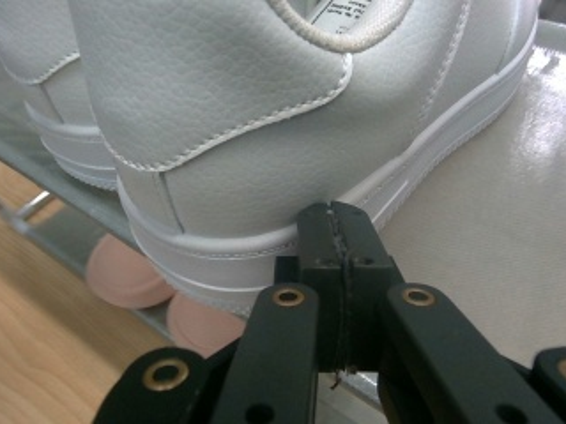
Operator: From where this photo was taken, how far away is the pink heels at column 161, row 295 in meters? Reply in plain English.
Robot: The pink heels at column 161, row 295 lies at roughly 0.320 meters from the camera.
Operator: What depth would a depth sensor at the camera report for the spot at pixel column 52, row 249 in meters? Reply in plain English.
Robot: The range from the camera to the spot at pixel column 52, row 249 is 0.374 meters.
Operator: Pick the farther one: the spot at pixel column 108, row 174 or the spot at pixel column 478, row 302. Reply in plain English.
Robot: Comparing the spot at pixel column 108, row 174 with the spot at pixel column 478, row 302, the object at greater depth is the spot at pixel column 108, row 174.
Operator: I'm trying to figure out if the spot at pixel column 84, row 230 or the spot at pixel column 529, row 202 is closer to the camera. Which? Reply in plain English.
Robot: For the spot at pixel column 84, row 230 versus the spot at pixel column 529, row 202, closer to the camera is the spot at pixel column 529, row 202.
Operator: Need to know the nearer one: the spot at pixel column 384, row 32 or the spot at pixel column 80, row 142. Reply in plain English.
Robot: Looking at the spot at pixel column 384, row 32 and the spot at pixel column 80, row 142, what sits nearer the lens is the spot at pixel column 384, row 32.
Operator: distance from the pink heels at column 161, row 295 to the spot at pixel column 529, row 202 in meters? Reply in plain English.
Robot: The pink heels at column 161, row 295 and the spot at pixel column 529, row 202 are 0.270 meters apart.
